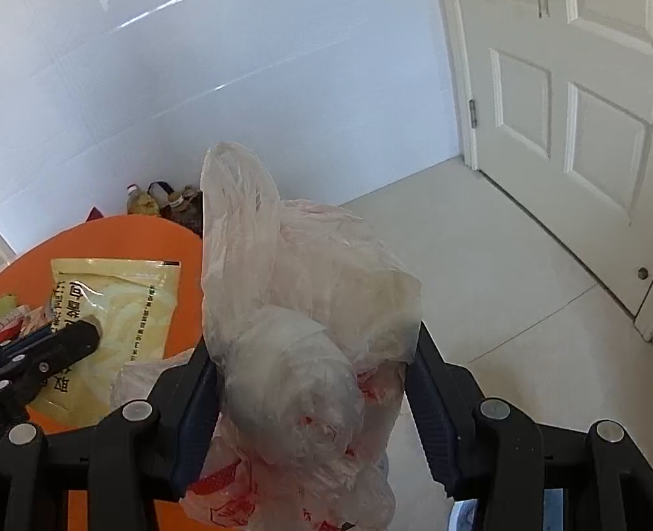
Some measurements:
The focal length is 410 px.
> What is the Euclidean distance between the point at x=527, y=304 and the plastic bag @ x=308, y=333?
1.136 m
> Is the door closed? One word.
Yes
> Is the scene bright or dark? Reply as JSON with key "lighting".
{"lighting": "bright"}
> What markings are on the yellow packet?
It has lines of dark printed characters running along it.
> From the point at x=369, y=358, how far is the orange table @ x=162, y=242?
0.385 m
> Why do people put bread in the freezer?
Freezing slows mould and staling, so the bread keeps for longer.
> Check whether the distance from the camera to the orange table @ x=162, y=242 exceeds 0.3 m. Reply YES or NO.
YES
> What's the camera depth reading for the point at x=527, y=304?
1.068 m
